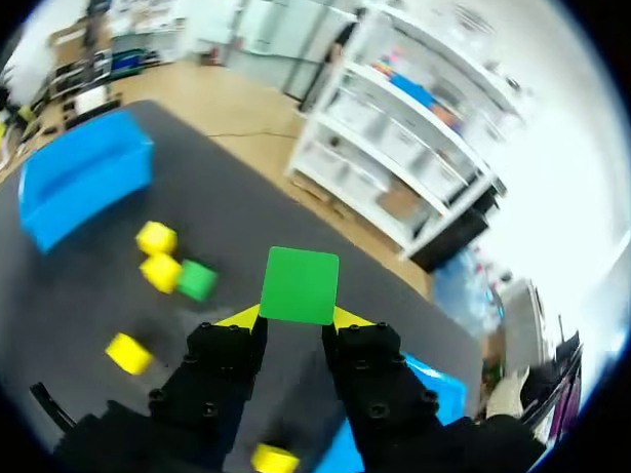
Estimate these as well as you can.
Q1. What's the z-distance of the spot at pixel (134, 188) from the camera?
A. 237 millimeters
B. 352 millimeters
C. 160 millimeters
D. 522 millimeters
A1. A. 237 millimeters

Q2. What's the z-distance of the spot at pixel (257, 287) from the camera?
A. 544 millimeters
B. 178 millimeters
C. 375 millimeters
D. 259 millimeters
A2. D. 259 millimeters

Q3. What's the z-distance of the small green cube at (301, 286) from the camera?
A. 234 millimeters
B. 141 millimeters
C. 84 millimeters
A3. C. 84 millimeters

Q4. What's the z-distance of the spot at pixel (344, 81) from the camera?
A. 212 millimeters
B. 1134 millimeters
C. 370 millimeters
D. 648 millimeters
A4. B. 1134 millimeters

Q5. What's the z-distance of the spot at pixel (415, 128) from the camera?
A. 4981 millimeters
B. 1188 millimeters
C. 2433 millimeters
A5. B. 1188 millimeters

Q6. What's the z-distance of the spot at pixel (401, 74) from the camera?
A. 1667 millimeters
B. 1016 millimeters
A6. B. 1016 millimeters

Q7. For this image, determine the depth of the spot at pixel (461, 299).
A. 386 millimeters
B. 1202 millimeters
C. 2122 millimeters
D. 681 millimeters
A7. B. 1202 millimeters

Q8. How far does the spot at pixel (134, 188) sit from the small green cube at (301, 286)?
A. 1020 millimeters
B. 320 millimeters
C. 571 millimeters
A8. B. 320 millimeters

